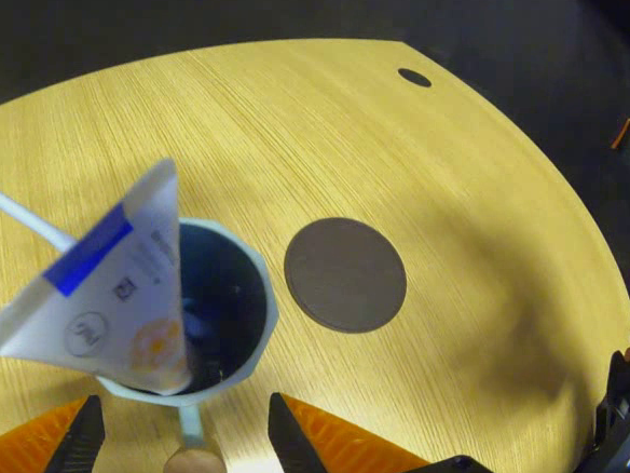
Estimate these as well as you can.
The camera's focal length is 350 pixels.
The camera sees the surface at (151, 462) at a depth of 16 cm.
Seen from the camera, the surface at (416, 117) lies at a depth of 44 cm.
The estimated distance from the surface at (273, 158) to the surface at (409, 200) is 14 cm.
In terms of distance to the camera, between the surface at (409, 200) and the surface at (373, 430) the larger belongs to the surface at (409, 200).
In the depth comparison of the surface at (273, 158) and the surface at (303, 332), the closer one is the surface at (303, 332).
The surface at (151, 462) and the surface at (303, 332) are 15 cm apart.
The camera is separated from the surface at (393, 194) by 34 cm.
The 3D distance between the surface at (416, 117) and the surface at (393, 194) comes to 18 cm.
